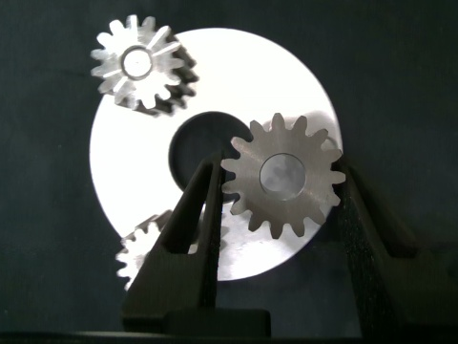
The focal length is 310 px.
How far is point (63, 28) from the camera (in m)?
0.170
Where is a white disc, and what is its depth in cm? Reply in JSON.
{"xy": [257, 82], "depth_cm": 16.1}
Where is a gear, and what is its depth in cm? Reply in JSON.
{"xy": [281, 208], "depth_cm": 10.4}
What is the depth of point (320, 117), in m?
0.163
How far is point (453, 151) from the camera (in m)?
0.173
